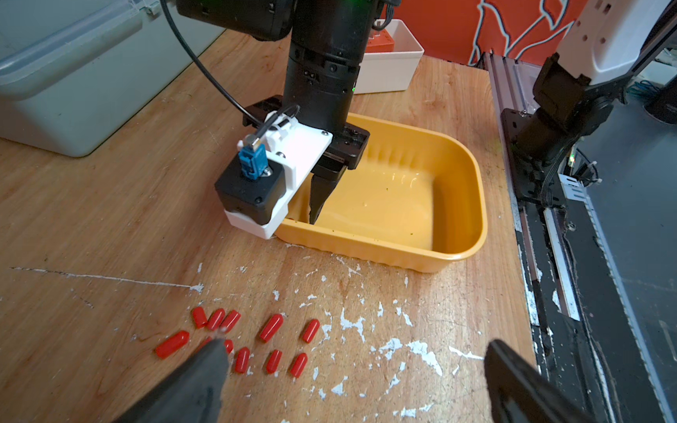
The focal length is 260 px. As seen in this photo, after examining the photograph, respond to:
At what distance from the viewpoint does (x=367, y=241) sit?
249 mm

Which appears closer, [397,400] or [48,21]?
[397,400]

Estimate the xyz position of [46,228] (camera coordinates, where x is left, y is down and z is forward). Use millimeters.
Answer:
(303, 16, 290)

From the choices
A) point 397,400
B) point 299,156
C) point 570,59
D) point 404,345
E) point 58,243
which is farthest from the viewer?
point 570,59

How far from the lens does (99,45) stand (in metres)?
0.298

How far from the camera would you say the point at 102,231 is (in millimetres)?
293

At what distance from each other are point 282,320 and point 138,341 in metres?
0.124

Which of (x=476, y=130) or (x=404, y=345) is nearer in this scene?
(x=404, y=345)

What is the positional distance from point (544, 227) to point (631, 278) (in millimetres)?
107

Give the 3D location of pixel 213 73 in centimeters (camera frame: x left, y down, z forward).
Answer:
(21.3, -22.3, 45.5)

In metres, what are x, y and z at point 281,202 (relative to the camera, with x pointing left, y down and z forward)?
(0.036, -0.006, 0.173)

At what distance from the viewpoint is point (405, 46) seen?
463 millimetres

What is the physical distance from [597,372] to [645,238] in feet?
0.726

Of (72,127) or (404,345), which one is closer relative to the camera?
(404,345)

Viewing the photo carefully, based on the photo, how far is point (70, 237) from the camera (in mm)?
287

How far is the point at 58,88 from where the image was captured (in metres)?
0.277

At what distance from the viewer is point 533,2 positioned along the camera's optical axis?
1.698 feet

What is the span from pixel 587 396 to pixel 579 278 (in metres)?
0.123

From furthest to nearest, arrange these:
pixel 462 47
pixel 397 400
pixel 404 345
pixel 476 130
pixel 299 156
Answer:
pixel 462 47, pixel 476 130, pixel 404 345, pixel 397 400, pixel 299 156

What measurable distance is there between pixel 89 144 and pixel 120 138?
36 millimetres

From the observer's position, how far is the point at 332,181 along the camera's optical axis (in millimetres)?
244

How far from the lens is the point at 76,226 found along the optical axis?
0.293 meters

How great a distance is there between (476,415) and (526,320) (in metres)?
0.110
